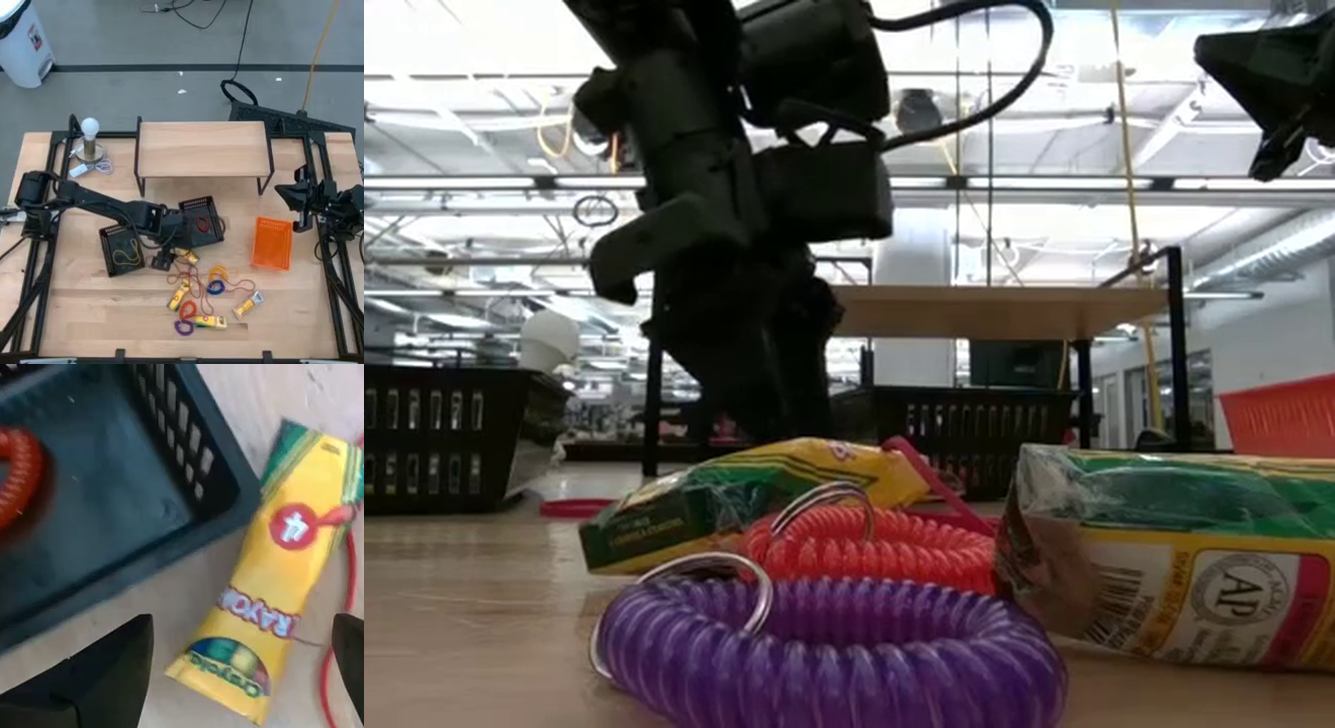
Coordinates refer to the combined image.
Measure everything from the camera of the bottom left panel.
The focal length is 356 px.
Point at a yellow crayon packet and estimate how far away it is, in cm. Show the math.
Pixel: (278, 572)
Edge pixels: (213, 698), (337, 438)
Size in pixels = √((337 − 213)² + (698 − 438)²) = 288 px
True size ≈ 9.2 cm
Distance = focal length × true size / size in pixels = 356 × 9.2 / 288 = 11.4 cm
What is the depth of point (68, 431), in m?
0.137
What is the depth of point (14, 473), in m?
0.125
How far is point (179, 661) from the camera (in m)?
0.113
